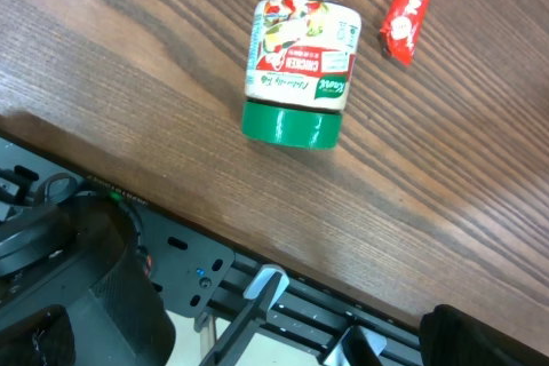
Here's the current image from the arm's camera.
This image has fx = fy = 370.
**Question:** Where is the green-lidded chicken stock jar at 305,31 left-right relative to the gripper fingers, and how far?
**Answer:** right by 3.0 cm

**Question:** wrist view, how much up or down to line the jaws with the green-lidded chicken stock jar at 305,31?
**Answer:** up by 6.3 cm

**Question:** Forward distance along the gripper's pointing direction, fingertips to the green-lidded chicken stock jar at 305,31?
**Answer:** 15.5 cm

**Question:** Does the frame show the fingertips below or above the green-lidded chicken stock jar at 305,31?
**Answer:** below

